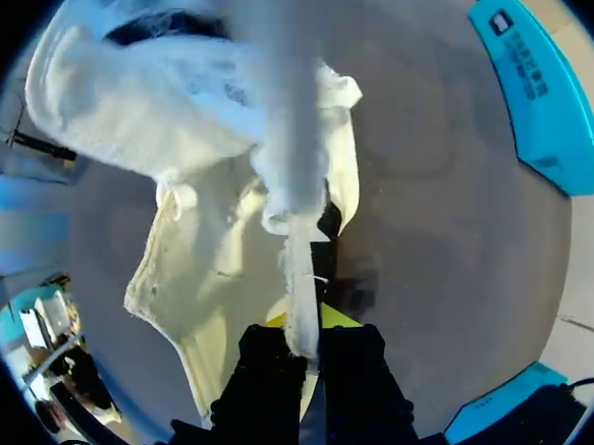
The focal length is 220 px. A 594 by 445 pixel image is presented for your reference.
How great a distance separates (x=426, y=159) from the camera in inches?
6.74

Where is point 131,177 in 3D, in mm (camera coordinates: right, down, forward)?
(-177, -48, 175)

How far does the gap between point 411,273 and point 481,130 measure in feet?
0.649

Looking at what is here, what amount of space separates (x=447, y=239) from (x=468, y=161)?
0.301 ft

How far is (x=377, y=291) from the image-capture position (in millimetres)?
173

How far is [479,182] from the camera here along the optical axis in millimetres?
170

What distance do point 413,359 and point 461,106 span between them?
29.7 centimetres

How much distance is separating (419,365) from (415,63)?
0.349 m

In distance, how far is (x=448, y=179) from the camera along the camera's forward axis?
0.560 ft

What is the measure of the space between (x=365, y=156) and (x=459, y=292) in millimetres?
174

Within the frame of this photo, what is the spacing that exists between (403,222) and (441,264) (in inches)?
2.43

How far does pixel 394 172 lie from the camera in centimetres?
17.2

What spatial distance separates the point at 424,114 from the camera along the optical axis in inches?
6.72

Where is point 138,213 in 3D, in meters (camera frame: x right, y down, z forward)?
(-0.163, -0.010, 0.175)

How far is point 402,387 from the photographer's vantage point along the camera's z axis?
173 millimetres

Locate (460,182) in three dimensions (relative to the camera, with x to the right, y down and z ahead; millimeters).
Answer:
(165, -42, 170)

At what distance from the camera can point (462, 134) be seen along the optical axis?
0.557 feet

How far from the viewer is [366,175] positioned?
0.172 metres
